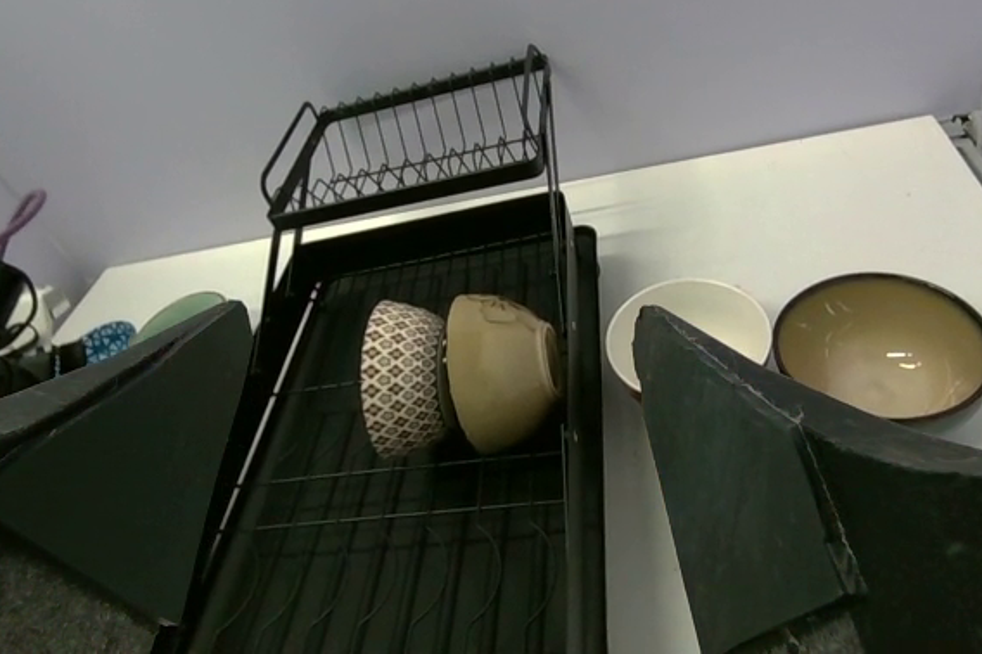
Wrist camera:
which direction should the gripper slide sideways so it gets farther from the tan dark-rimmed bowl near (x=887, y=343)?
left

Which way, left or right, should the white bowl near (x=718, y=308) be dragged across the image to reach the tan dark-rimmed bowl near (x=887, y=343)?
right

